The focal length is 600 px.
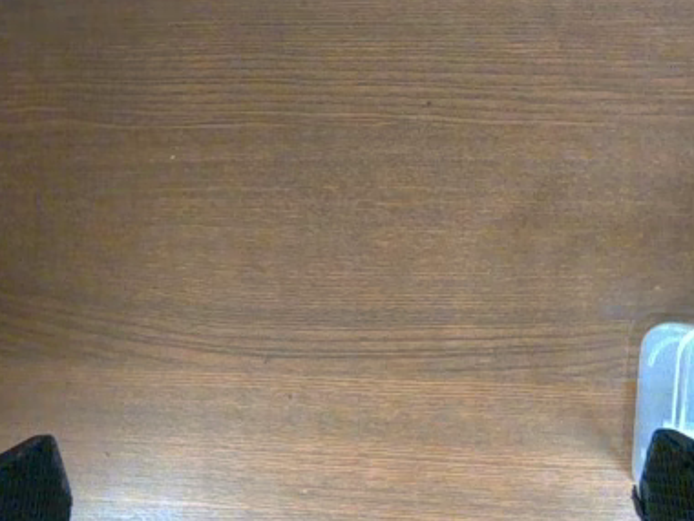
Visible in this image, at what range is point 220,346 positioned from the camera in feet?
1.402

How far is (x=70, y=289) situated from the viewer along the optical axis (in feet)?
1.452

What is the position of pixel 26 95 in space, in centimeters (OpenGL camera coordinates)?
(-24.3, 12.5, -45.1)

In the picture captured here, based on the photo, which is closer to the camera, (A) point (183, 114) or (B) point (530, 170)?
(B) point (530, 170)

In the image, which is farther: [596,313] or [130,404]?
[130,404]

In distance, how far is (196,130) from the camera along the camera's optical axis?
17.05 inches

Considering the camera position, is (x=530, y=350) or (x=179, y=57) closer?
(x=530, y=350)

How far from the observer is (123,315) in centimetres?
43.7

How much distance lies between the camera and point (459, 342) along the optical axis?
40.6cm

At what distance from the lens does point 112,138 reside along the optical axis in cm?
44.1

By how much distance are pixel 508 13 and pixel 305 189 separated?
0.611 ft

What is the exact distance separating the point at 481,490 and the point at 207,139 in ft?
1.025

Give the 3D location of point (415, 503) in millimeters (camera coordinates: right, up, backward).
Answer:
(47, -167, -408)

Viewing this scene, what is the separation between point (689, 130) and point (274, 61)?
0.290 meters

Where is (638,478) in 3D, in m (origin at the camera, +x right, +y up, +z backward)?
(0.194, -0.145, -0.389)

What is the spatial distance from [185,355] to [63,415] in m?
0.104

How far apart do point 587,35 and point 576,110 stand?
52mm

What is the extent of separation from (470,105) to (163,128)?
22.2 cm

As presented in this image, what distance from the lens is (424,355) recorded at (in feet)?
1.342

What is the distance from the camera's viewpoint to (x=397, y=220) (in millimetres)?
413

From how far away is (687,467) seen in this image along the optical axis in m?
0.082
